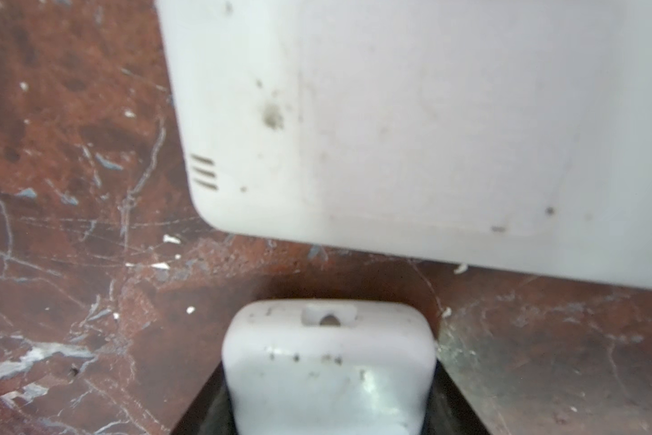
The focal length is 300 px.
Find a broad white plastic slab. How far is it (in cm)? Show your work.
Location: (328, 387)
Edges: (228, 386), (429, 386)
Size in the image = 429 - 228 = 201 px
Actual size ≈ 5.2 cm
Distance from the camera = focal length × actual size / size in the image = 300 × 5.2 / 201 = 7.8 cm
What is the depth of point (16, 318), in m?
0.12
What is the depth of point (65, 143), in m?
0.08
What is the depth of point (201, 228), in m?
0.09
